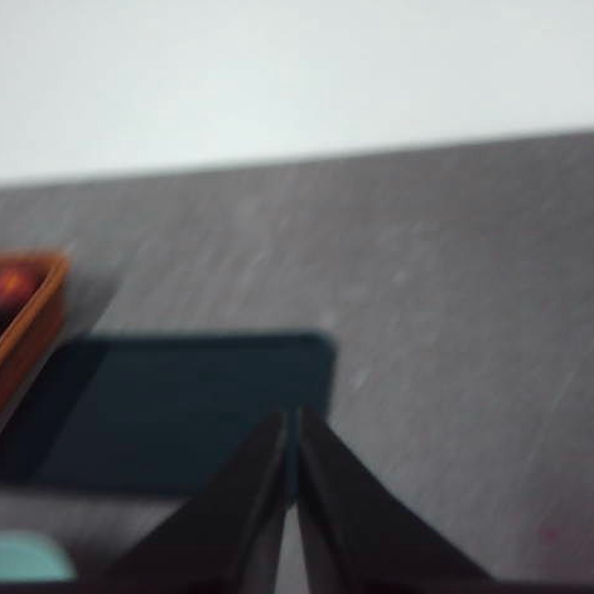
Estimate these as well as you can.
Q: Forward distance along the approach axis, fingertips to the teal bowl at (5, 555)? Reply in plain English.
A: Close to 0.154 m.
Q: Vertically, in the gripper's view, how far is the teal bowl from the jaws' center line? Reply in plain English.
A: Roughly 0.197 m down.
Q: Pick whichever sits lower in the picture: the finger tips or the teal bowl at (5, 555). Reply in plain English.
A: The teal bowl at (5, 555) is lower in the picture.
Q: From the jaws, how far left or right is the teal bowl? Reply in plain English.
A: 0.168 m left to line up with the teal bowl.
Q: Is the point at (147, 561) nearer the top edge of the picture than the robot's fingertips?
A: No.
